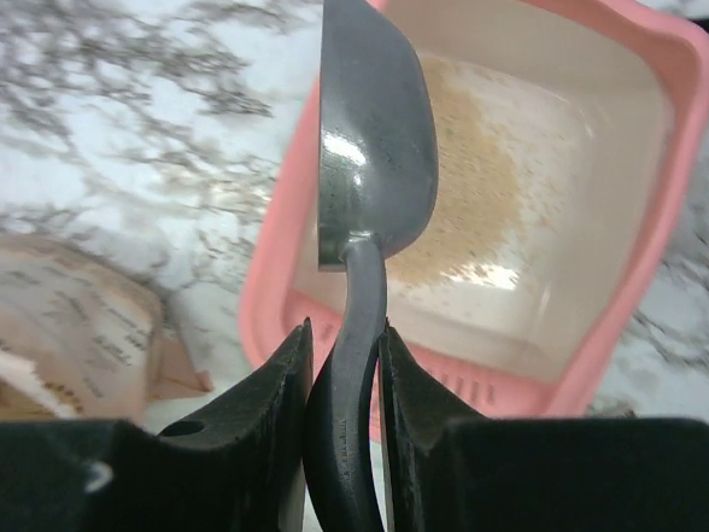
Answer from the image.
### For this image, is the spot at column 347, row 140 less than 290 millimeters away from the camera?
yes

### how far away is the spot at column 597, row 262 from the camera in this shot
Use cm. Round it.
39 centimeters

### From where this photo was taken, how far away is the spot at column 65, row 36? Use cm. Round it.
48 centimeters

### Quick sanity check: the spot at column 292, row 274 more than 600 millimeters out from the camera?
no

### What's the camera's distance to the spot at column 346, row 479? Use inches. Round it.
4 inches

